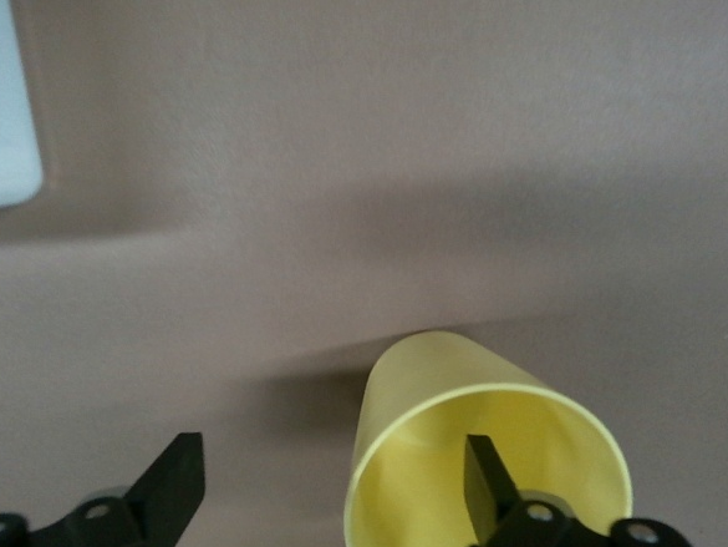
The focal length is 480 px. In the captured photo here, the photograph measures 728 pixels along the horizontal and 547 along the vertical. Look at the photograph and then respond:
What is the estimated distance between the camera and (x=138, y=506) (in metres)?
0.114

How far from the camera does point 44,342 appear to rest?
0.196 m

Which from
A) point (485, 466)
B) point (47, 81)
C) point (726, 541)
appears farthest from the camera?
point (726, 541)

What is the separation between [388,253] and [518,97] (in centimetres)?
7.9

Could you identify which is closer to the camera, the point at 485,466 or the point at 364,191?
the point at 485,466

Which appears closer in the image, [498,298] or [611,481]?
[611,481]

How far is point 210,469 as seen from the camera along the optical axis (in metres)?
0.209

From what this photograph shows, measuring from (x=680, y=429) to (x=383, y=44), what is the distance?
211 mm

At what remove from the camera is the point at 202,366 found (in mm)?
201

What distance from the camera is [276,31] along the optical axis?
0.181 m

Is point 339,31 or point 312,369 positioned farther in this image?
point 312,369

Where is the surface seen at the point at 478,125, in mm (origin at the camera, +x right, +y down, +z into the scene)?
(45, -58, 190)

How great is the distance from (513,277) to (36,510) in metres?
0.231

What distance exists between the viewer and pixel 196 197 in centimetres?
19.0

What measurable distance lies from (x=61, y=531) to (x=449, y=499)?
128mm

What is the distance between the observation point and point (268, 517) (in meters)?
0.214

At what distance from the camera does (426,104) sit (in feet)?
0.617

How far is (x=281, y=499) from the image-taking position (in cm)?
21.3

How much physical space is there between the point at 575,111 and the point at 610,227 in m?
0.049

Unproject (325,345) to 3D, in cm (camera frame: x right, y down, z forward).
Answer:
(-1.6, 3.0, 20.2)

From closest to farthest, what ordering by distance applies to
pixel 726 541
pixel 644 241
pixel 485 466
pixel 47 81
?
pixel 485 466 → pixel 47 81 → pixel 644 241 → pixel 726 541

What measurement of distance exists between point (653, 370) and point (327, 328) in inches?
5.73

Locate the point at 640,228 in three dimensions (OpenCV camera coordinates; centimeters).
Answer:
(11.5, -1.9, 20.0)
